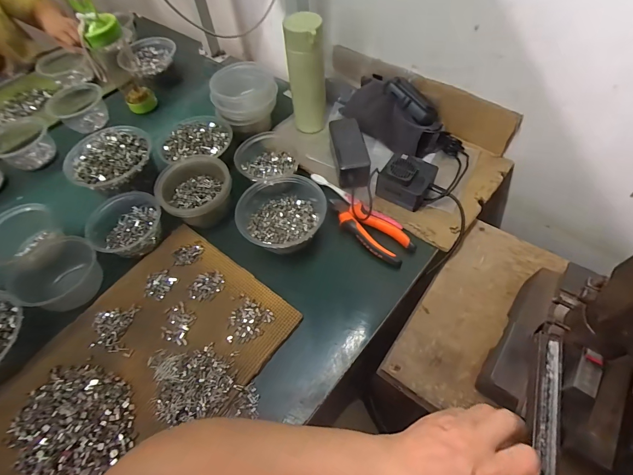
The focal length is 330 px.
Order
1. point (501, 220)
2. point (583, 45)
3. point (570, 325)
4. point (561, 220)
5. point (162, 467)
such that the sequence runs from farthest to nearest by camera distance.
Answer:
point (501, 220)
point (561, 220)
point (583, 45)
point (570, 325)
point (162, 467)

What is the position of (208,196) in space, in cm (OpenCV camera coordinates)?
(-17.6, -6.6, 53.4)

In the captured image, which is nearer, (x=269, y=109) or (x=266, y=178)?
(x=266, y=178)

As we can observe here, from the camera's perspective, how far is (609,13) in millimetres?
384

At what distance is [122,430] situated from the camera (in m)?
0.386

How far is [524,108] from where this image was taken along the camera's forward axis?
52.1 centimetres

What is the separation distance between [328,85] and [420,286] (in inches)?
16.81

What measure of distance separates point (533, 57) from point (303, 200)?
389 millimetres

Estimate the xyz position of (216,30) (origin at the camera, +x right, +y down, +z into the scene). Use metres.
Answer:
(-0.239, -0.495, 0.787)

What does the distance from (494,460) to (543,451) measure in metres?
0.062

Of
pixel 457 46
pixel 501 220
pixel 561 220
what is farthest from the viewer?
pixel 501 220

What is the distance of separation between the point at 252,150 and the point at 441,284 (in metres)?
0.392

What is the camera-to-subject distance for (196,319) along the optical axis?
0.465m

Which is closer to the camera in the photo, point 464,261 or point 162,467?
point 162,467

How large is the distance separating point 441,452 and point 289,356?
8.67 inches

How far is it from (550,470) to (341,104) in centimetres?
63.7

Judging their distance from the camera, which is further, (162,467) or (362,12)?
(362,12)

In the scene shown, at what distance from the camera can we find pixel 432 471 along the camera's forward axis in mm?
269

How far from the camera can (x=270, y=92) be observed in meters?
0.613

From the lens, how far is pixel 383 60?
63.7 cm

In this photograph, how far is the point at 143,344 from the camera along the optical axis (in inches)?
17.58

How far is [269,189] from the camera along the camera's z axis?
55.0cm

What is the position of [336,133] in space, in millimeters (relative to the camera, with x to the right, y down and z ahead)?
(36, -189, 596)
